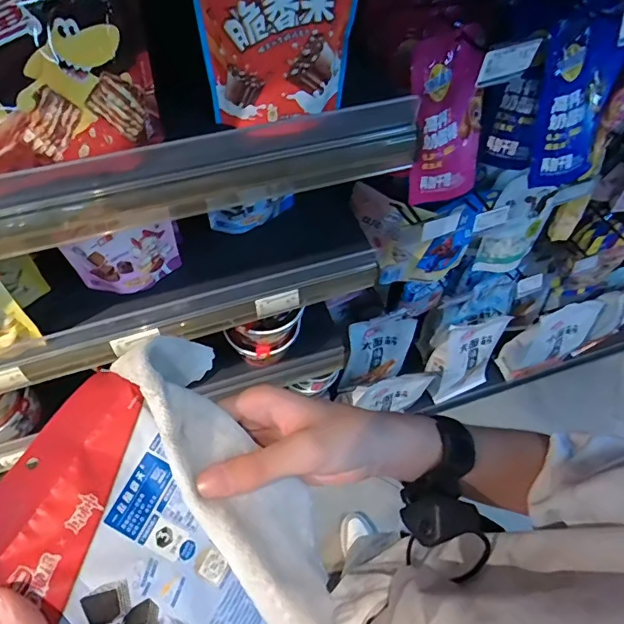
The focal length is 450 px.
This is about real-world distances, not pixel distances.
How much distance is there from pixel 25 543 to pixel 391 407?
117.2 cm

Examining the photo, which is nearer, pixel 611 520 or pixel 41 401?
pixel 611 520

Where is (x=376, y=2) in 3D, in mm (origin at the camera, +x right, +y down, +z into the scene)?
(79, -386, 551)

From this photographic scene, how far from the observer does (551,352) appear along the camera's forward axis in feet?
4.73

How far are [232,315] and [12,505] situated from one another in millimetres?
440

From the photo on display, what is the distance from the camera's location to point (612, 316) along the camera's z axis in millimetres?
1471

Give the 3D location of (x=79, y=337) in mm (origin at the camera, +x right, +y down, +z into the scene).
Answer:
(-308, 33, 591)

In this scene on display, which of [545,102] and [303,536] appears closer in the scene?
[303,536]

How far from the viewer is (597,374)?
1663 mm

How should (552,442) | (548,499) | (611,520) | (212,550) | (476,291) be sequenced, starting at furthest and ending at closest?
(476,291) > (552,442) > (548,499) > (611,520) > (212,550)

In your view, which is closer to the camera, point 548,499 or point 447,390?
point 548,499

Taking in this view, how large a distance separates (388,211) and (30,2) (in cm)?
58.0

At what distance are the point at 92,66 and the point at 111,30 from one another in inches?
1.23

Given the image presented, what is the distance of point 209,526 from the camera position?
26.2 cm

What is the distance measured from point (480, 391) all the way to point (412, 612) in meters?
1.26

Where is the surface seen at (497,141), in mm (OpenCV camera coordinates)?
(263, -242, 646)

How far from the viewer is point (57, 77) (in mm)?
338

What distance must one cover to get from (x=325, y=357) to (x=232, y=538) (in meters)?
0.69

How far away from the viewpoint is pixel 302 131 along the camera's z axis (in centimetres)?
44.7

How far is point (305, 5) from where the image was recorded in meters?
0.36

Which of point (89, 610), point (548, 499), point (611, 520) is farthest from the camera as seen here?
point (548, 499)

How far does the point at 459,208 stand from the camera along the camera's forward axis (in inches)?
31.74

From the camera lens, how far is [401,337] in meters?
1.34
